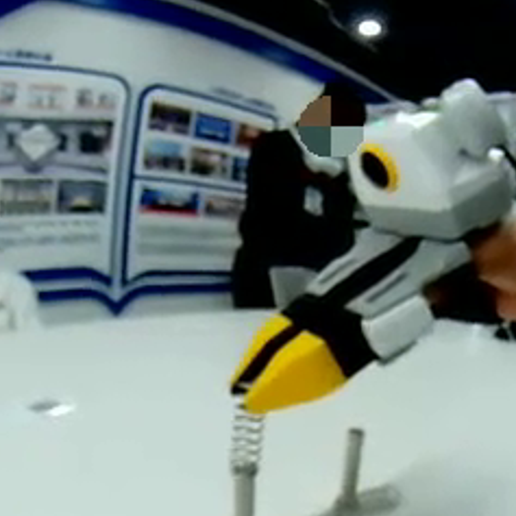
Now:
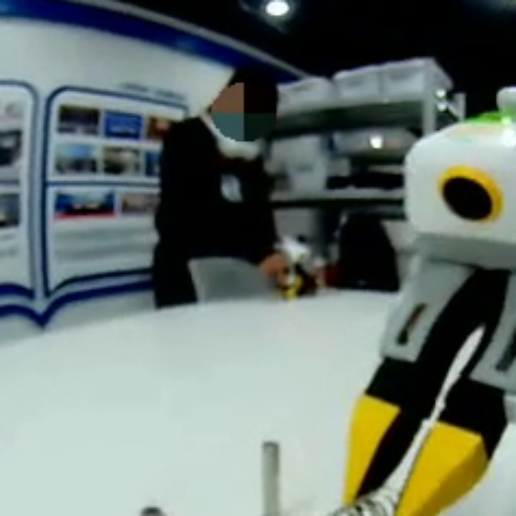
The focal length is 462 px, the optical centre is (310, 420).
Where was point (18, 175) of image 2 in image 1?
[106, 164]
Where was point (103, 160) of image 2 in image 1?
[191, 160]
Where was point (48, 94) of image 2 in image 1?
[141, 90]
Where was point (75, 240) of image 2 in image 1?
[157, 235]
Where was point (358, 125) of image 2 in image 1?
hidden
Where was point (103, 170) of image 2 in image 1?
[190, 170]
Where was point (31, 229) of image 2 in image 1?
[115, 219]
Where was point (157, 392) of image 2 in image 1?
hidden
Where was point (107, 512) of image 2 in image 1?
[188, 477]
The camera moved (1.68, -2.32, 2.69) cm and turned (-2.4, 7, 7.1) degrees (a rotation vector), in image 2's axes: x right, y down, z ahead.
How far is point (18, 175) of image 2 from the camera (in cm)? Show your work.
In image 1: (106, 164)
Lens distortion: too large to triangulate
Depth by eye ≈ 160.2 cm
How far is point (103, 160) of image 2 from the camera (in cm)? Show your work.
In image 1: (191, 160)
Lens distortion: too large to triangulate
Depth by eye ≈ 195.0 cm
